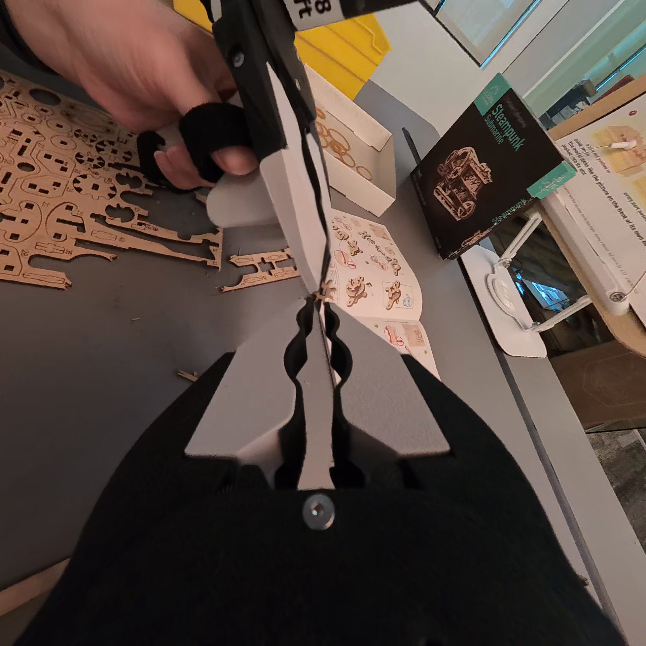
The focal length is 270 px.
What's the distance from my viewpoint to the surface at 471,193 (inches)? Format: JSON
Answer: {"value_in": 15.3}
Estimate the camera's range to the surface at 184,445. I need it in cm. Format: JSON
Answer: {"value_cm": 6.6}
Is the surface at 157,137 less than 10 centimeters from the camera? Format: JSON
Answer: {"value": false}
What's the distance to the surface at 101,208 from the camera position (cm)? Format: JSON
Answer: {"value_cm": 18.5}
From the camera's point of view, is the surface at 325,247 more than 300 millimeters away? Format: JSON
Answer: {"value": false}
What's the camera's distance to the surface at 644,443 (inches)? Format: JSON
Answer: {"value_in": 106.3}
